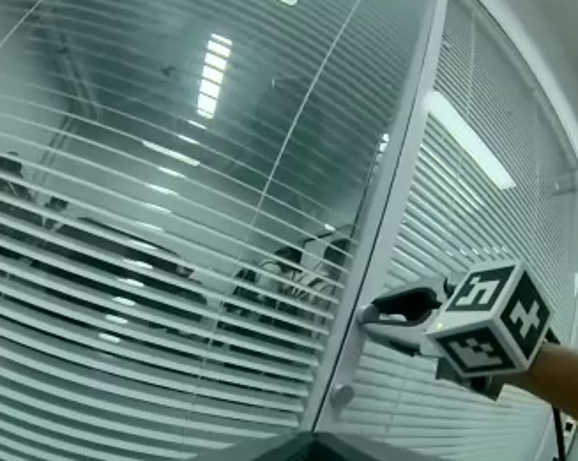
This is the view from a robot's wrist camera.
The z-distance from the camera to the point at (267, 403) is 0.295 m.
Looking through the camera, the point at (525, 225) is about 0.579 m away.
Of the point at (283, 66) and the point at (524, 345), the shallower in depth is the point at (524, 345).
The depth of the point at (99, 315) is 0.254 m.
